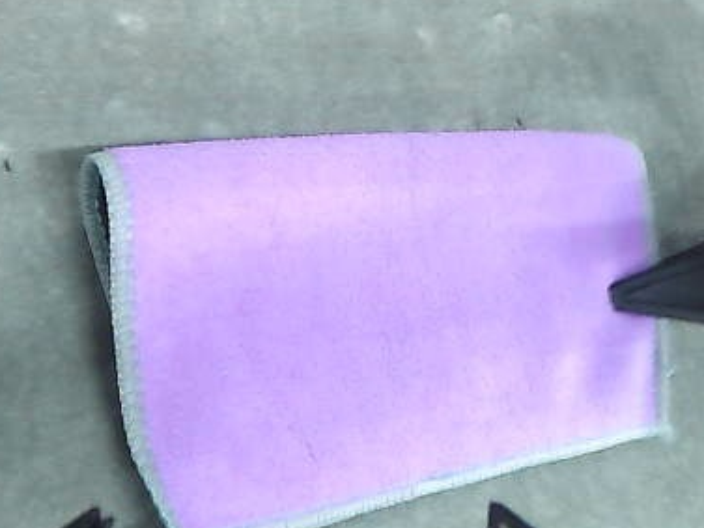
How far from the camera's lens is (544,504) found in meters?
0.33

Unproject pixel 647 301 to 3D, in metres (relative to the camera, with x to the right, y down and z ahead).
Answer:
(0.121, 0.016, 0.358)

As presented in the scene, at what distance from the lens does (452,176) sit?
1.057ft

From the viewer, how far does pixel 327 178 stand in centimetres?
29.0

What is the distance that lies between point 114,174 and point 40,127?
3.8 centimetres

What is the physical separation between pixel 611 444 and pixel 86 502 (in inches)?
8.48

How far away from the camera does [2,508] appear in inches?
8.81

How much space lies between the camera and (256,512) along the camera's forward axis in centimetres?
25.5

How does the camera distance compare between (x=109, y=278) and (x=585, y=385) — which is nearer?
(x=109, y=278)

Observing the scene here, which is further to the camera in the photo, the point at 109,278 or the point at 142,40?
the point at 142,40

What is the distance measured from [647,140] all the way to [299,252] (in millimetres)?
224

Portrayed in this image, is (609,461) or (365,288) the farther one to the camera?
(609,461)

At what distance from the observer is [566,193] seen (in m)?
0.36

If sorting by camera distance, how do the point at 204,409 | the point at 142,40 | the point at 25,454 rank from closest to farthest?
the point at 25,454, the point at 204,409, the point at 142,40

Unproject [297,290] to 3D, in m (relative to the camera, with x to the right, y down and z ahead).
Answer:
(-0.018, 0.009, 0.277)

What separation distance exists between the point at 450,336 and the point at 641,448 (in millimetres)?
114

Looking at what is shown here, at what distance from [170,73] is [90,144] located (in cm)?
4.2

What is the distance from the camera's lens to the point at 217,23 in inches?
12.20

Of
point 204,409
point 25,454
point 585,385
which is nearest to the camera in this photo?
point 25,454

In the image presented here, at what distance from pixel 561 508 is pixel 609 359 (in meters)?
0.07

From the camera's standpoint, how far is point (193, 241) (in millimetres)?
257

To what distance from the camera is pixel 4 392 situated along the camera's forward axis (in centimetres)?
23.3

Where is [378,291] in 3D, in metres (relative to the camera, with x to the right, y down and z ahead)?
(0.009, 0.010, 0.295)
